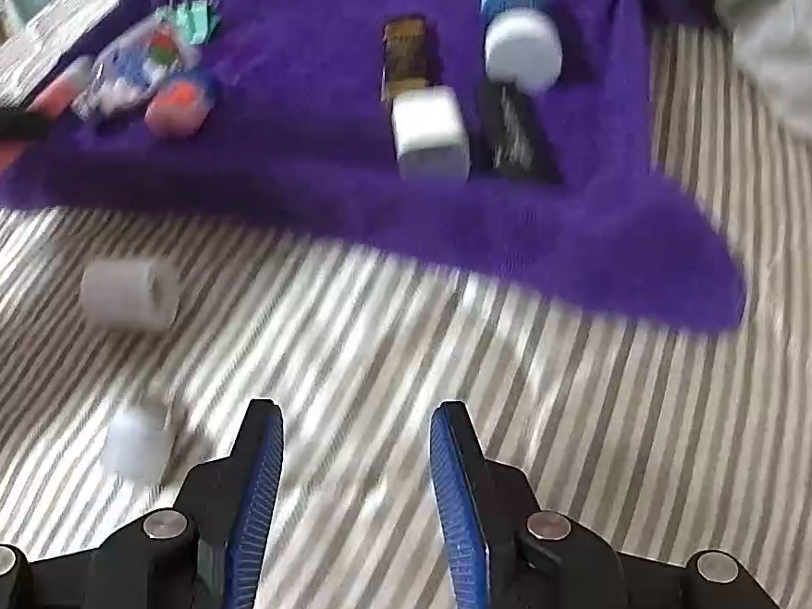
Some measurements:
> Seen from the camera, which is farther off, the small white cap @ 522,42 or the white tape roll @ 126,296?
the small white cap
> In this image, is the white tape roll @ 126,296 narrower than 1 centimetre?
no
> Could you estimate how far the purple fleece towel @ 276,128 is from the camera?
27.2 centimetres
> What's the length of the vector from the small white cap @ 522,42 to the white tape roll @ 126,296?
19.9 centimetres
